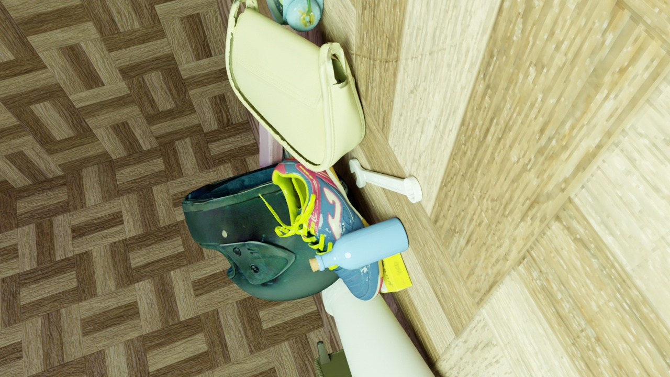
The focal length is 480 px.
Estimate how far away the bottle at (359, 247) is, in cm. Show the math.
Endpoints: (310, 266), (405, 230)
Actual size ≈ 13.5 cm
Size in pixels = √((405 − 310)² + (266 − 230)²) = 102 px
Distance = focal length × actual size ÷ size in pixels = 480 × 13.5 ÷ 102 = 63.5 cm
